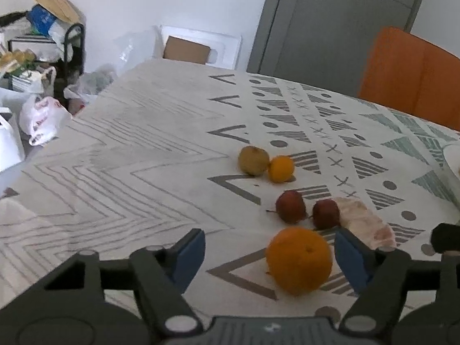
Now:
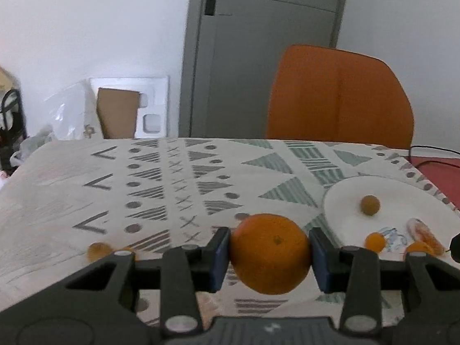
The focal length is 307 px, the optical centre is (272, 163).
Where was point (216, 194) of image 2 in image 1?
[346, 132]
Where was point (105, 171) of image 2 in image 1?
[230, 92]
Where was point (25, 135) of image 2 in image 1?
[82, 71]
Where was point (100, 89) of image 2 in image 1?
[170, 37]
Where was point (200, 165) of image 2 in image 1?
[322, 107]
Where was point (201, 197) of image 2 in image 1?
[335, 132]
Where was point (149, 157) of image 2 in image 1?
[271, 90]
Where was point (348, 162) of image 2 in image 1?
[441, 137]
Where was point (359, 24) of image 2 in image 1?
[433, 23]
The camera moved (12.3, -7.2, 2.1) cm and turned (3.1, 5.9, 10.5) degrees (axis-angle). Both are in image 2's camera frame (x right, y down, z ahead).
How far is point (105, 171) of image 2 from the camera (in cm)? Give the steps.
Same point in image 1: (230, 92)
Lens distortion: too large to triangulate
Depth by eye ≈ 39.4 cm
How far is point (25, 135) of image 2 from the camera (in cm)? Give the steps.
Same point in image 1: (82, 71)
Lens distortion: too large to triangulate
Depth by eye ≈ 141.1 cm
